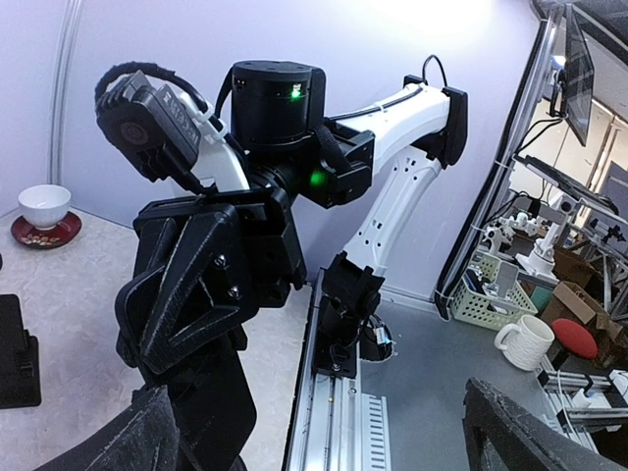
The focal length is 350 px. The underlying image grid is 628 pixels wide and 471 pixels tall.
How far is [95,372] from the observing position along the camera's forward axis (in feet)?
1.185

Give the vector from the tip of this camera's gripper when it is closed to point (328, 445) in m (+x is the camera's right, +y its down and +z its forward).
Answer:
(0.015, 0.212, 0.286)

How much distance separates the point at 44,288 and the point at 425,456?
24.90 inches

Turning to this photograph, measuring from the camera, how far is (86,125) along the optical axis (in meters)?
0.684

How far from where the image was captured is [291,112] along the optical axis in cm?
22.5

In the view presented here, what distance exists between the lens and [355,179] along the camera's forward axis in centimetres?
29.2

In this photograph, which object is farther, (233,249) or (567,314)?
(567,314)

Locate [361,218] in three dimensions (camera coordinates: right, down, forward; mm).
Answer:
(97, -37, 724)

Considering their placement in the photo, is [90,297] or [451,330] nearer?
[90,297]

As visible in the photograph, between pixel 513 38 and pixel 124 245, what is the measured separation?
2.937 feet

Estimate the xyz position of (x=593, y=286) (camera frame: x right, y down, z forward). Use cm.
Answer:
(288.8, 51.8, 276.8)

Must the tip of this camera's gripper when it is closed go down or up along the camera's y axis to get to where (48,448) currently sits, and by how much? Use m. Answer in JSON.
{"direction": "down", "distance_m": 0.178}

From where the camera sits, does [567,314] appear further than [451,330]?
Yes

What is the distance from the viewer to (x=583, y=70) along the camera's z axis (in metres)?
0.471

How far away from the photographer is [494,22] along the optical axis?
53.6 centimetres

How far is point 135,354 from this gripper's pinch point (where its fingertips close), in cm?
9.1

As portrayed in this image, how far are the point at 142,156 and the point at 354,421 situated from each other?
420 mm

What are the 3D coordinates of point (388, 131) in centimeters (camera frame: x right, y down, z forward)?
(7.7, -10.9, 34.8)

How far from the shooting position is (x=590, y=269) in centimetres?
282.0

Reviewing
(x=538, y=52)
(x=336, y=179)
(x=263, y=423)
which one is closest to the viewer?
(x=336, y=179)

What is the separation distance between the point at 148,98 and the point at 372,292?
0.423 meters

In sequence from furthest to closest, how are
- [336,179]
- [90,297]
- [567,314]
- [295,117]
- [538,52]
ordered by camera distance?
[567,314]
[538,52]
[90,297]
[336,179]
[295,117]

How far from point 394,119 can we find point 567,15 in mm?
486

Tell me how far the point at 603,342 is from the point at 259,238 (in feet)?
10.656

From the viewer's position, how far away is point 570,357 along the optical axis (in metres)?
1.491

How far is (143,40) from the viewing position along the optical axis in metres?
0.602

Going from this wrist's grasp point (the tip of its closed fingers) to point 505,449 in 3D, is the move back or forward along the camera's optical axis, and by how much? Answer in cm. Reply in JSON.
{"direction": "back", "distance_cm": 2.7}
